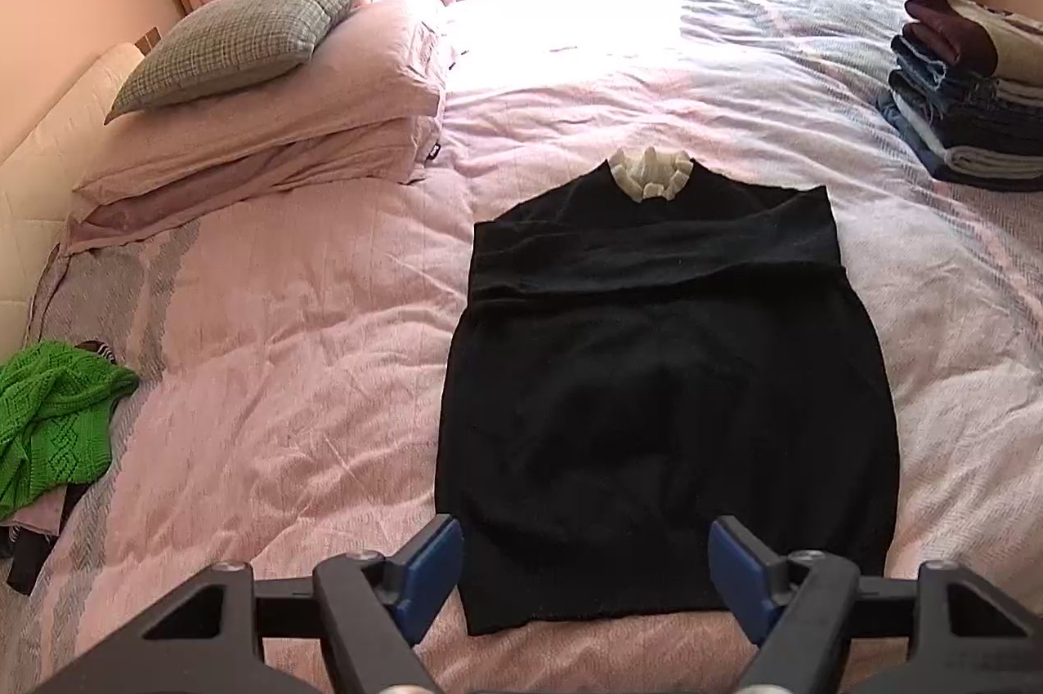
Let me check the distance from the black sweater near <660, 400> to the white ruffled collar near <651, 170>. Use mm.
Approx. 325 mm.
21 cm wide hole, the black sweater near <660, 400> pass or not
No.
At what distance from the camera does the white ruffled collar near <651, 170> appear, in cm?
Approx. 68.9 cm.
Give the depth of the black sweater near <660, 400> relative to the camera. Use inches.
Approx. 20.1 in.
